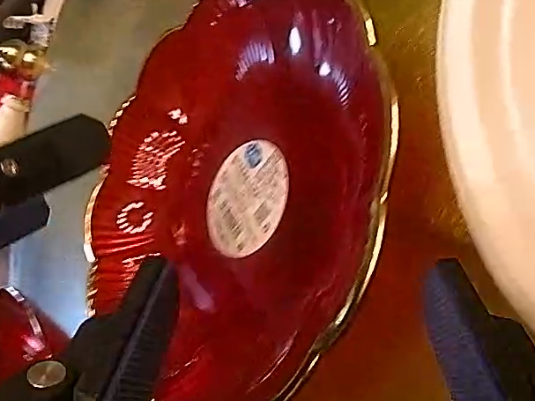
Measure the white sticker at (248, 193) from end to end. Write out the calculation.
Actual span: about 4.5 cm
Endpoints: (223, 255), (270, 143)
Apparent span = sqrt((270 - 223)^2 + (255 - 143)^2) = 121 px
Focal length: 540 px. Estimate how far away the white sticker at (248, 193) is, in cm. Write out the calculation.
Depth = focal length * actual span / apparent span = 540 * 4.5 / 121 = 20.1 cm
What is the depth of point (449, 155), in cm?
9.2
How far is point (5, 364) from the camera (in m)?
0.258
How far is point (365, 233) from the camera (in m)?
0.125
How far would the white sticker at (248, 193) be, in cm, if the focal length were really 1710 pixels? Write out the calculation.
Depth = focal length * actual span / apparent span = 1710 * 4.5 / 121 = 63.6 cm
